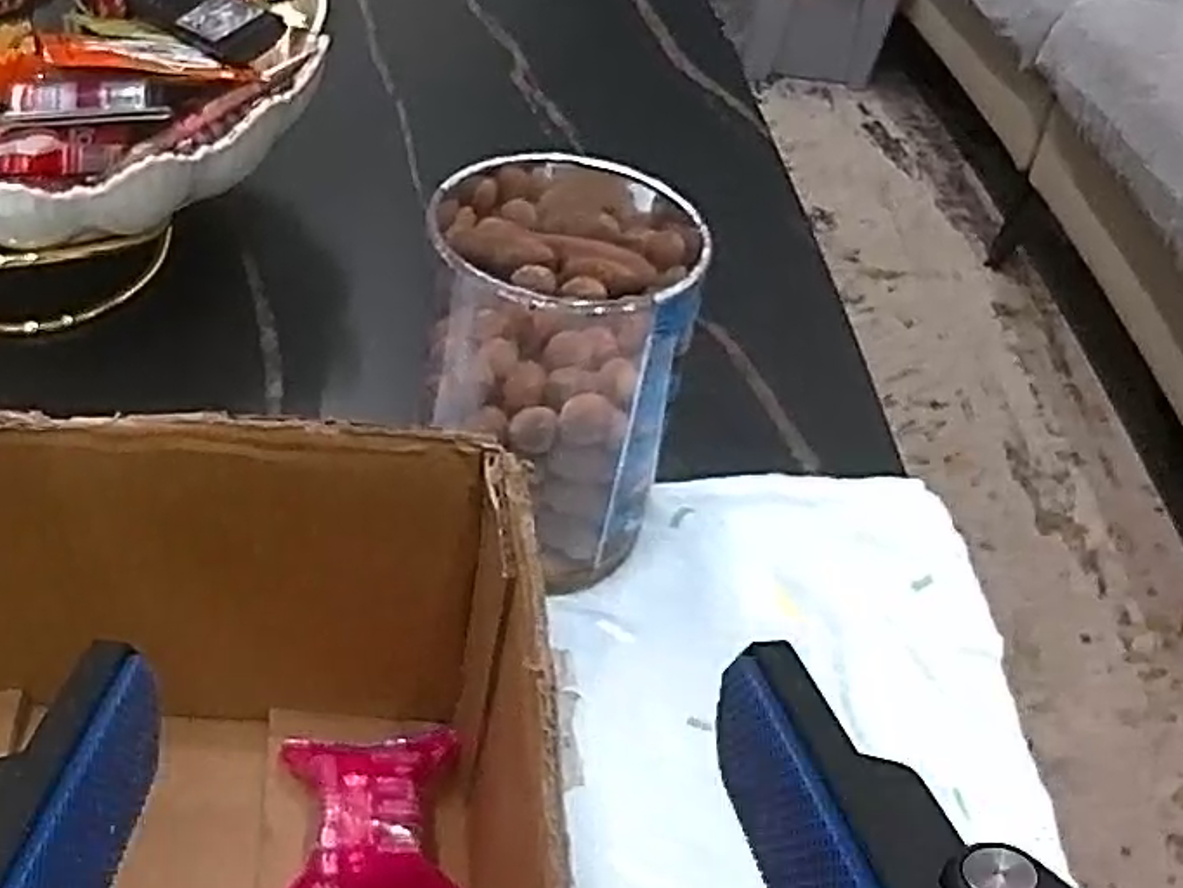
Taking the cardboard box located at (294, 573) as the fixed target, in which direction, right or left, must the gold-lidded candy jar travel within the frame?
Answer:
Left.
For reaching the gold-lidded candy jar, does the cardboard box located at (294, 573) go up or down in the picture?
Answer:
Up.
is the gold-lidded candy jar narrow enough for a gripper opening of 20 cm?
Answer:
Yes.
